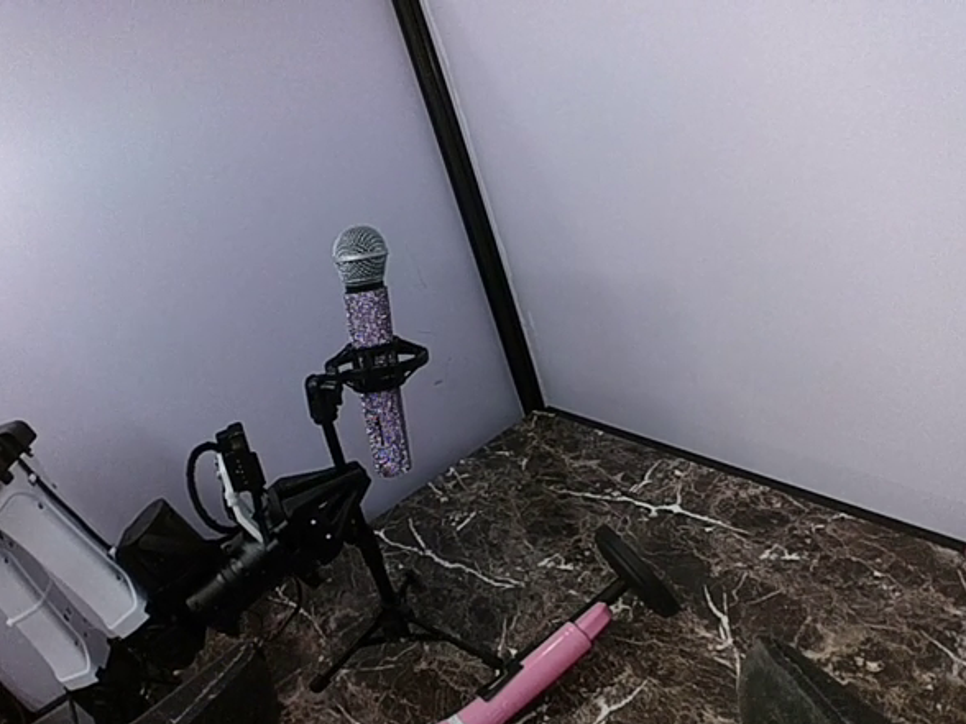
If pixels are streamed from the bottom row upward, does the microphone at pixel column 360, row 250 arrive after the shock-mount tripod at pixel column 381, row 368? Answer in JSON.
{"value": "yes"}
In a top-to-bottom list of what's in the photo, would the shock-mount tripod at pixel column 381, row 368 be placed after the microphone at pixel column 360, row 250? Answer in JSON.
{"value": "yes"}
